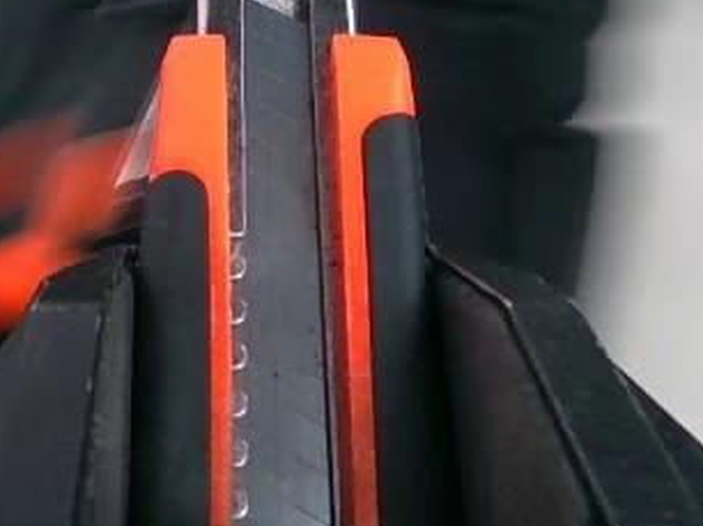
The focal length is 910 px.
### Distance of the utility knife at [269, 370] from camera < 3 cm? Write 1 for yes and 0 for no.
0

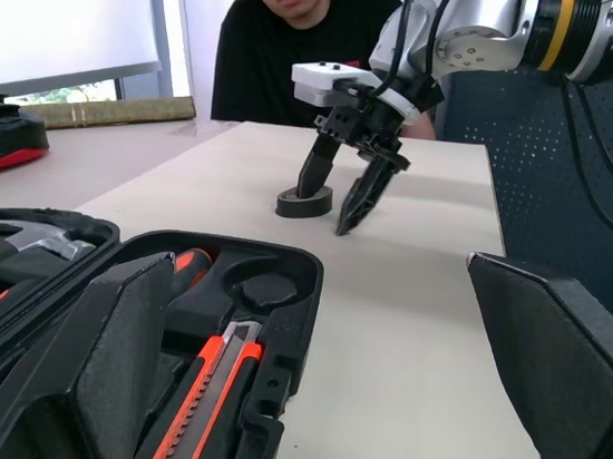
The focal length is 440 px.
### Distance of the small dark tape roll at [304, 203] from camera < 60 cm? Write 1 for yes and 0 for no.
1

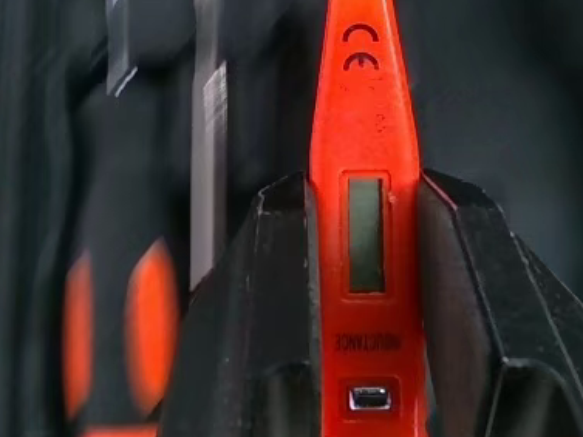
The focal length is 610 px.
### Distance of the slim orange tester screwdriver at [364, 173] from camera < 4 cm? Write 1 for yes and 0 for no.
0

